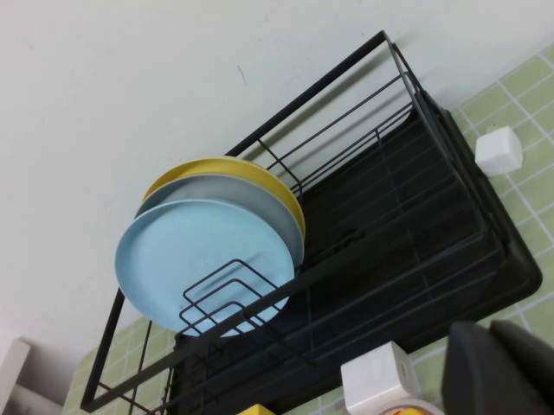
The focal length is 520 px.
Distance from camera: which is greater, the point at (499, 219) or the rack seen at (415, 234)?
I think the rack seen at (415, 234).
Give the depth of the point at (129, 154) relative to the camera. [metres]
Approximately 0.714m.
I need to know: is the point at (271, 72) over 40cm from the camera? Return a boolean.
true
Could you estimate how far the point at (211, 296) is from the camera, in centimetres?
That's 58.1cm.
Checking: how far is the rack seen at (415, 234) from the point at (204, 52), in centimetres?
Somewhere around 32.6cm.
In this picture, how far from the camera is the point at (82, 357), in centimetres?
It's 99.2cm away.
